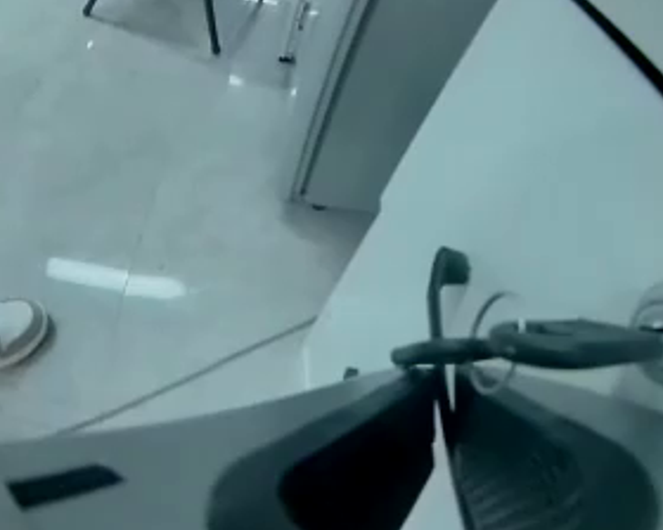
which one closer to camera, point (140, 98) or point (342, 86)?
Looks like point (342, 86).
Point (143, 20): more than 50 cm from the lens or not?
Yes.
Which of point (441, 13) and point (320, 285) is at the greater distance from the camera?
Point (320, 285), I'd say.
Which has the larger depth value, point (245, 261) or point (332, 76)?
Point (245, 261) is further.
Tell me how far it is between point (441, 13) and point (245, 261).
The distance is about 55.5 cm.
